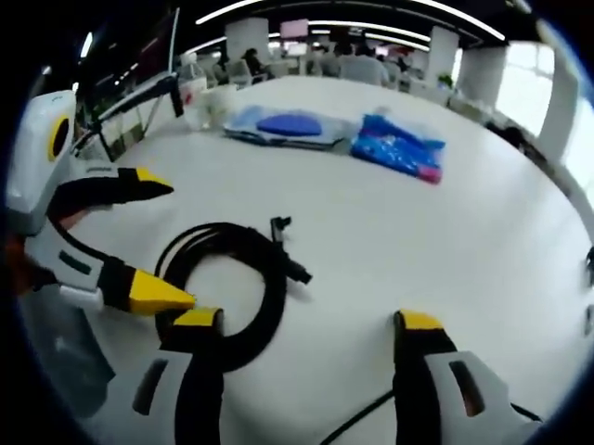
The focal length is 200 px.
### Kindly provide the distance between the spot at pixel x=325, y=356 and the spot at pixel x=255, y=78.
A. 6015 millimetres
B. 11025 millimetres
C. 1790 millimetres
D. 3282 millimetres
D

### Kindly provide the distance between the spot at pixel x=334, y=273 and the coil seen at x=227, y=292.
A. 285 millimetres
B. 80 millimetres
C. 151 millimetres
B

### Kindly provide the distance between the spot at pixel x=348, y=131 and the spot at pixel x=212, y=69.
A. 3834 millimetres
B. 8129 millimetres
C. 36538 millimetres
D. 17234 millimetres
A

### Kindly provide the distance between the spot at pixel x=371, y=151 and the spot at pixel x=307, y=383.
A. 1119 millimetres
B. 259 millimetres
C. 538 millimetres
D. 2328 millimetres
B

### Tell me the distance from the viewpoint to the spot at pixel x=325, y=356.
A. 378 millimetres
B. 197 millimetres
C. 54 millimetres
D. 103 millimetres
D

### camera-to-spot at pixel x=371, y=151 minus camera-to-coil seen at x=227, y=292?
A. 109 millimetres
B. 55 millimetres
A

